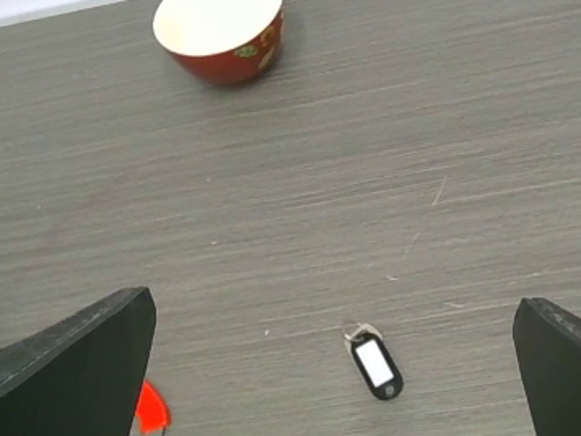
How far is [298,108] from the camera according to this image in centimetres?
55.7

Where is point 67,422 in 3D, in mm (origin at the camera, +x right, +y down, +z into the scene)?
(-37, 34, 109)

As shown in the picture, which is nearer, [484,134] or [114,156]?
[484,134]

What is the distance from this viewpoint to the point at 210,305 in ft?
1.54

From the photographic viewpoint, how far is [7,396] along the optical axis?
0.296ft

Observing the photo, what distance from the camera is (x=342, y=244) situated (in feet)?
1.55

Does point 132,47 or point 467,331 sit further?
point 132,47

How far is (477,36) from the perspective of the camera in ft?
1.82

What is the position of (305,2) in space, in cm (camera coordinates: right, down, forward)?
(1.5, -21.2, 63.2)

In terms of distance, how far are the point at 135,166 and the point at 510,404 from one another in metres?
0.36

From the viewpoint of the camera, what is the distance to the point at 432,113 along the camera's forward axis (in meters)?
0.52

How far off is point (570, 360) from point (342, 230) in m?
0.37

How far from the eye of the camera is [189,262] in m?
0.49

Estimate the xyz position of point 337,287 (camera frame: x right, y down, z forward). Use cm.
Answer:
(3.4, 4.9, 45.2)

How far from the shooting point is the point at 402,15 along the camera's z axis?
59.0 cm

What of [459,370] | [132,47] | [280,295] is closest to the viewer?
[459,370]

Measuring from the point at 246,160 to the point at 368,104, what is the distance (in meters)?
0.11

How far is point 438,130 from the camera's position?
50.8 centimetres

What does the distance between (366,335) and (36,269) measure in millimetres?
277

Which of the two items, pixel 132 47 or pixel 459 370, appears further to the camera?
pixel 132 47

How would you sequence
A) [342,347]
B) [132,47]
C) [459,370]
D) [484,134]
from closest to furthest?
[459,370] < [342,347] < [484,134] < [132,47]

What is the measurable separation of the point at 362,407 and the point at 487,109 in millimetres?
260

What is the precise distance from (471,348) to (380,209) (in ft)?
0.42
